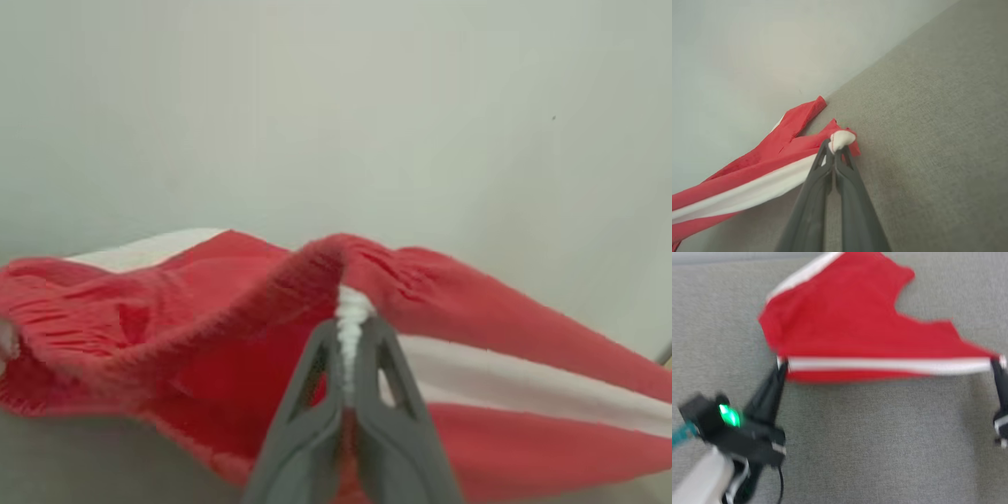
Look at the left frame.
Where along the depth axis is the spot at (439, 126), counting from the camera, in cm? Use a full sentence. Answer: The spot at (439, 126) has a depth from the camera of 60.9 cm.
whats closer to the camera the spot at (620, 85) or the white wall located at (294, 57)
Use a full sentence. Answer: Of the two, the spot at (620, 85) and the white wall located at (294, 57), the one nearest the camera is the white wall located at (294, 57).
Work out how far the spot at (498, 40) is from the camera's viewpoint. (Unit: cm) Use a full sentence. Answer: Looking through the camera, the spot at (498, 40) is about 59.1 cm away.
